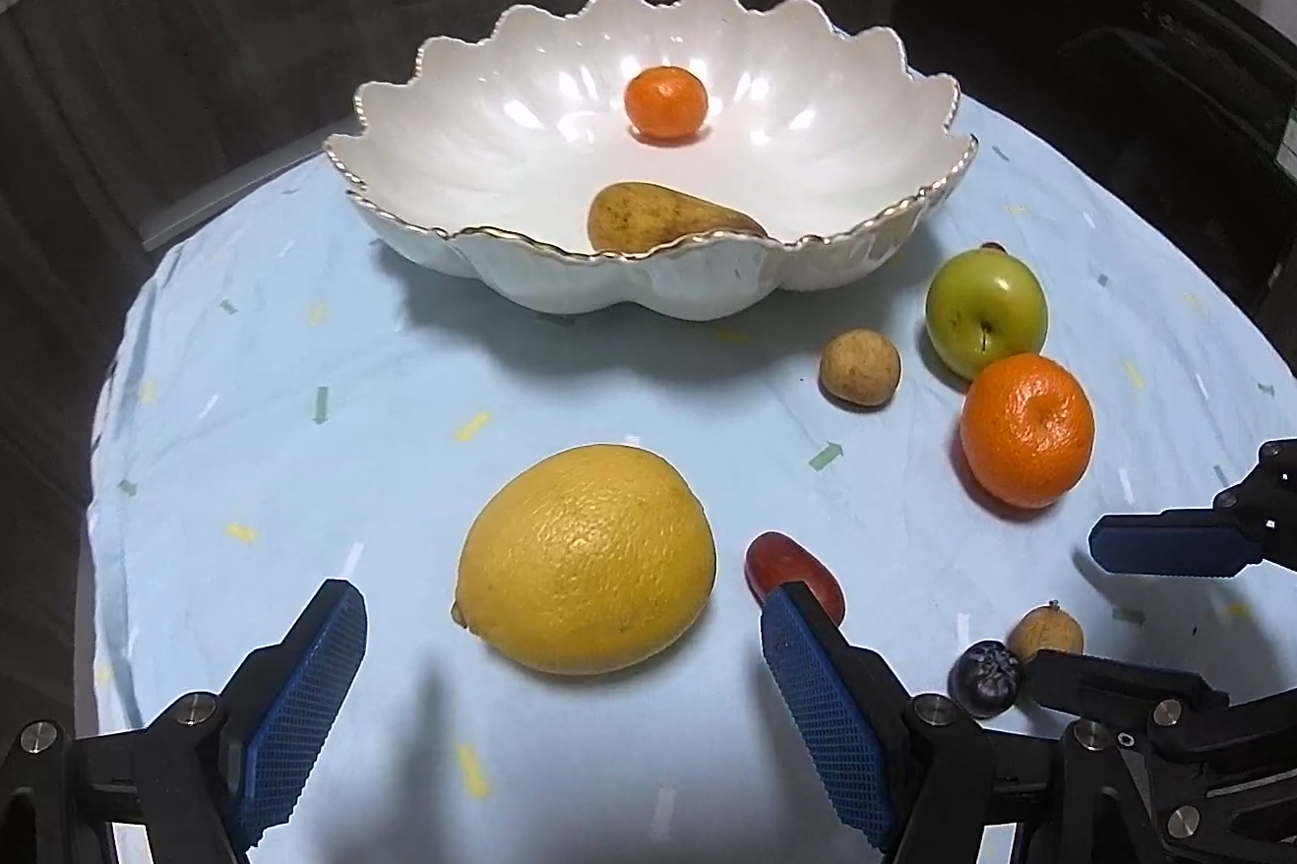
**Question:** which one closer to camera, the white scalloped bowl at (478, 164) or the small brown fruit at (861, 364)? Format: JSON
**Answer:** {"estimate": "small brown fruit"}

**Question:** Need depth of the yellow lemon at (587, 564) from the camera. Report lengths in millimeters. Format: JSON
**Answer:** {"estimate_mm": 122}

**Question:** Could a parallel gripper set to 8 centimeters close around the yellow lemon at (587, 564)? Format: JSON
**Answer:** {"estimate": true}

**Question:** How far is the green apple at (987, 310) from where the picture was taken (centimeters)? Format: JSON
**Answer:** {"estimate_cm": 16.1}

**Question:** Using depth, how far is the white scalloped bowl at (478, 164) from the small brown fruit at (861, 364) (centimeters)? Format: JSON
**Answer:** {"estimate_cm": 21.7}

